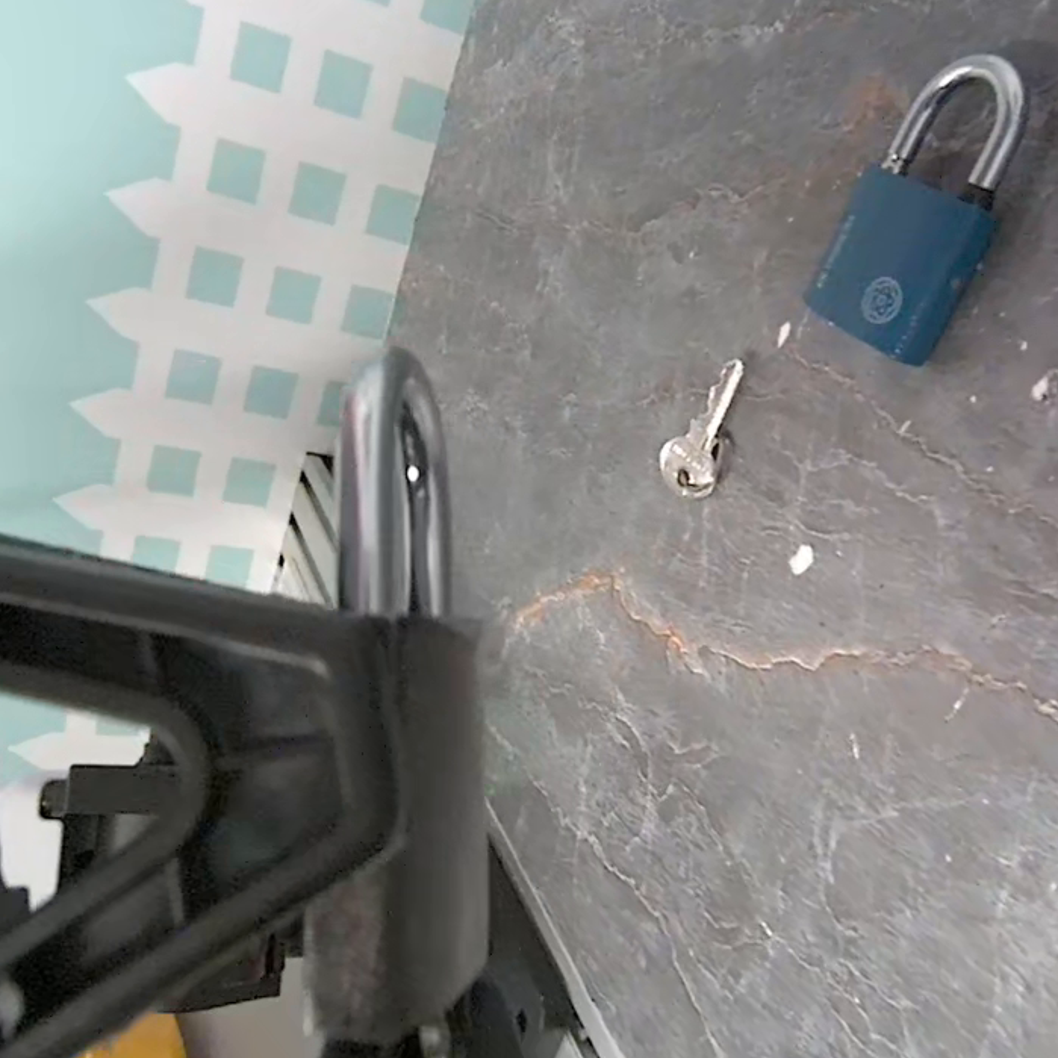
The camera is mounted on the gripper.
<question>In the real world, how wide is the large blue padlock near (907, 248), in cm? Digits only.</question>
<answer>3</answer>
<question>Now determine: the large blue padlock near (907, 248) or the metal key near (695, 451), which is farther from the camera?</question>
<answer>metal key</answer>
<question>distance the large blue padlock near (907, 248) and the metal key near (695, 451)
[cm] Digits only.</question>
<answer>9</answer>
